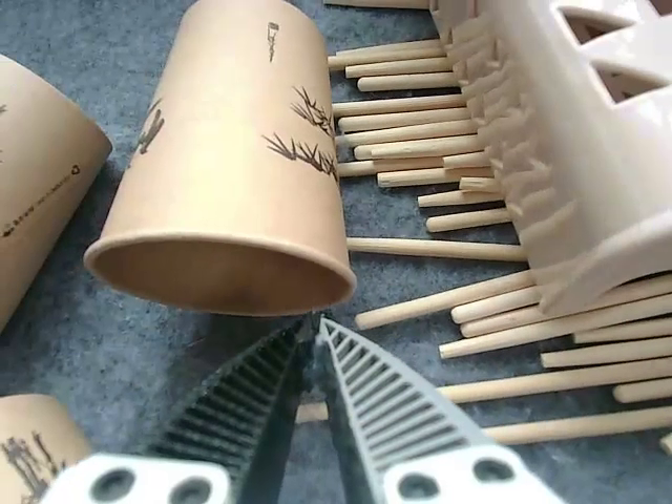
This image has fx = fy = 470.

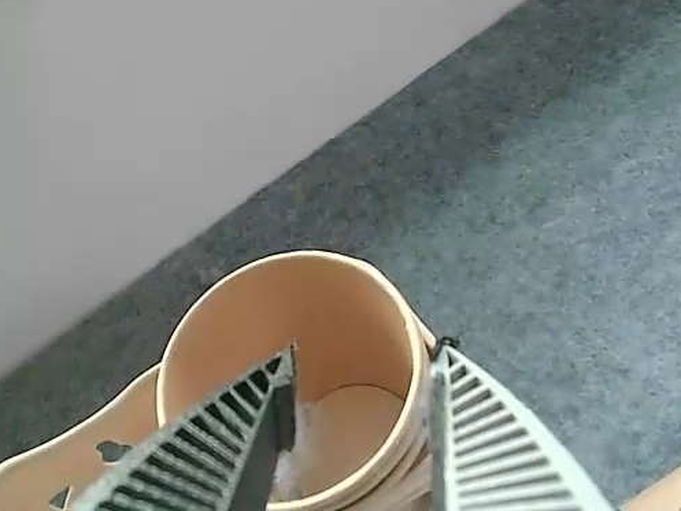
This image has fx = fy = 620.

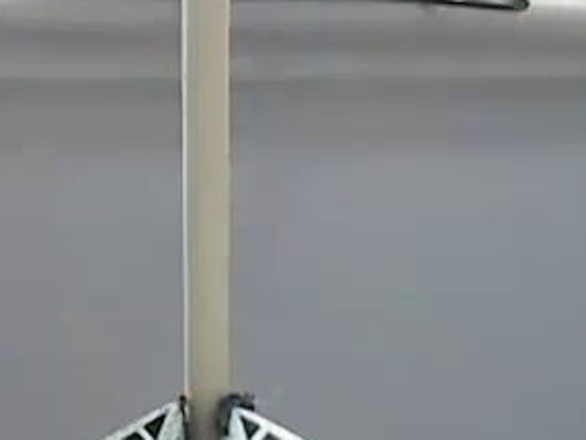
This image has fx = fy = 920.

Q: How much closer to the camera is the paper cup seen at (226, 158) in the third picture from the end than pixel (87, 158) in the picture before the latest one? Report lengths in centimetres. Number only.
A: 24.6
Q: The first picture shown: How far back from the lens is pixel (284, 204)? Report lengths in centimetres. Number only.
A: 11.9
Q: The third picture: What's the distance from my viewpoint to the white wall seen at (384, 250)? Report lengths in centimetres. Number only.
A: 41.0
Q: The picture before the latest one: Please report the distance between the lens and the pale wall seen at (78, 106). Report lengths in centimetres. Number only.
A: 34.5
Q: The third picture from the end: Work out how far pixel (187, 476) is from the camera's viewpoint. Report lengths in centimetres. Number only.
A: 7.3
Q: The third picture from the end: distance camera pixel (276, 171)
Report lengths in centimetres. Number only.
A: 12.2
